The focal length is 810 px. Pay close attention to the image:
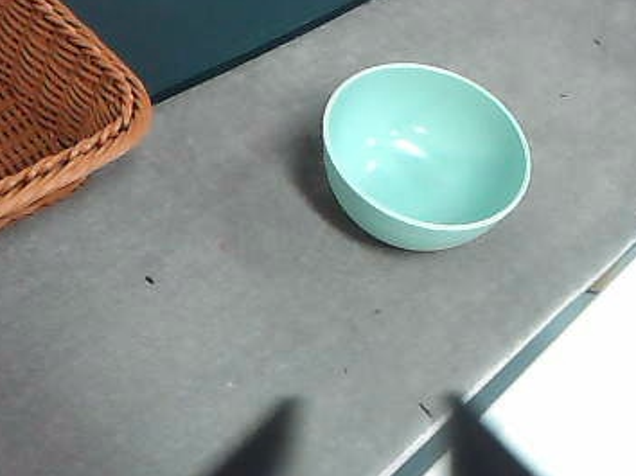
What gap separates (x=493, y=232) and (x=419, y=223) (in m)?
0.08

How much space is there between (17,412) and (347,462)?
0.500ft

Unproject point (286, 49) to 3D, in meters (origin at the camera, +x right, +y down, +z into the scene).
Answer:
(-0.021, -0.126, 0.543)

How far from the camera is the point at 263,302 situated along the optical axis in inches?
17.09

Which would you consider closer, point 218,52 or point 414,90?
point 414,90

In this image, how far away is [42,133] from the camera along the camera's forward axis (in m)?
0.46

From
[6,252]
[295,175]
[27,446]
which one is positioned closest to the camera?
[27,446]

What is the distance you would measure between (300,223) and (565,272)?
161mm

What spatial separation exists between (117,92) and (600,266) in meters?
0.30

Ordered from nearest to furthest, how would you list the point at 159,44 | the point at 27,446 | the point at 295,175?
the point at 27,446
the point at 295,175
the point at 159,44

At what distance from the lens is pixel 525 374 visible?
1.440 feet

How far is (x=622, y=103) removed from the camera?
57.8 cm

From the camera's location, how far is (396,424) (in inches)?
16.09

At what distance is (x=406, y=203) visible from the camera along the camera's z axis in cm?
48.4

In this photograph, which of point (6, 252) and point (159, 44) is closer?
point (6, 252)

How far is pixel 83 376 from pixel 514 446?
0.704ft

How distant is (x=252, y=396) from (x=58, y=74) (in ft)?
0.65

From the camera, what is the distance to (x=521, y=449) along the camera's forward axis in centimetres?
41.3

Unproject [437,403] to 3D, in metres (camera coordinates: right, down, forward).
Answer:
(0.062, 0.085, 0.419)

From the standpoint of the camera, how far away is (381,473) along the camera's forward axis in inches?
15.49

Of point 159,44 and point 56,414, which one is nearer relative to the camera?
point 56,414

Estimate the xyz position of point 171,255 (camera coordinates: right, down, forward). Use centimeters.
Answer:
(-7.7, 0.9, 43.9)

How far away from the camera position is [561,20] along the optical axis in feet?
2.03
